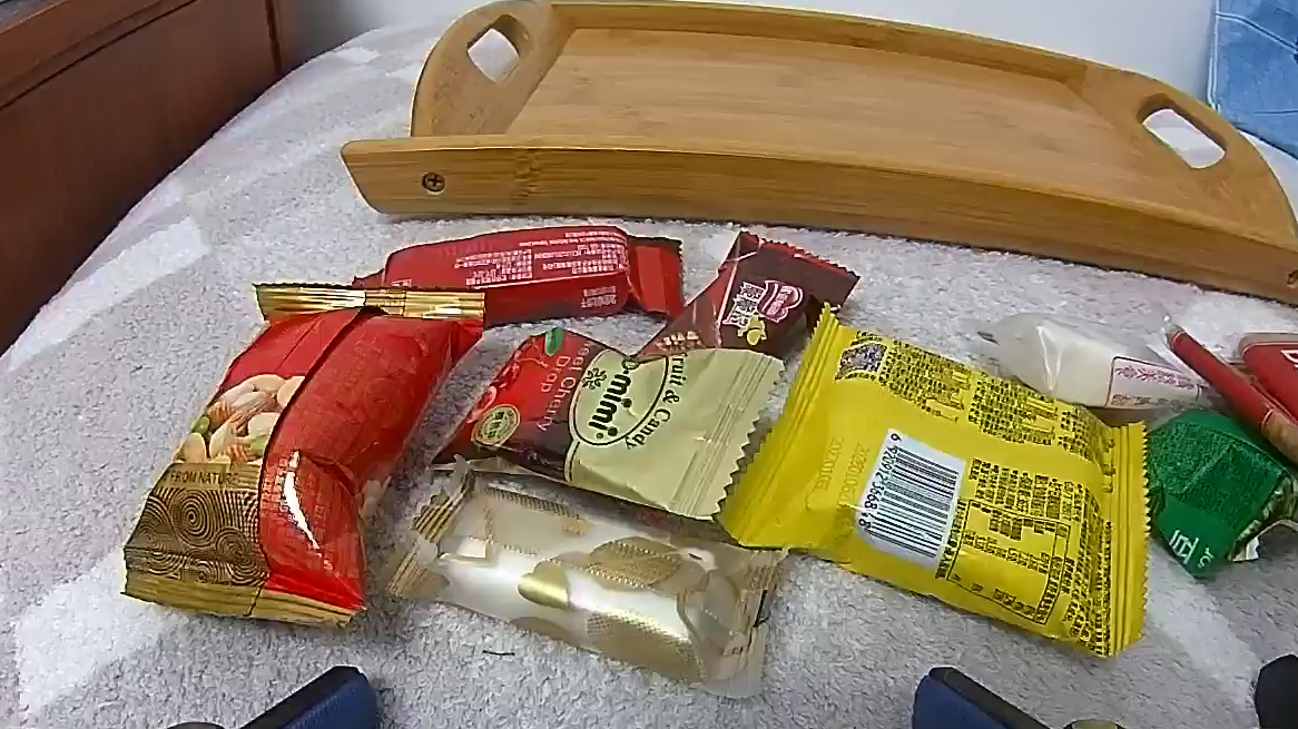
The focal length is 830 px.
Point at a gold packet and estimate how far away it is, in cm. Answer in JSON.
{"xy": [655, 594], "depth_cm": 15.3}
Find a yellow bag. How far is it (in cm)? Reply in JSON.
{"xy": [971, 489], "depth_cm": 16.7}
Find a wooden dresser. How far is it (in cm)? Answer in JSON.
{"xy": [18, 143], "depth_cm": 27.9}
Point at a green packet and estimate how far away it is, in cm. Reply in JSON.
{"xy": [1218, 489], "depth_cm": 16.0}
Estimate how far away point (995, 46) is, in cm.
42.1
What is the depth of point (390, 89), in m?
0.407
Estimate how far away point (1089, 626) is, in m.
0.146
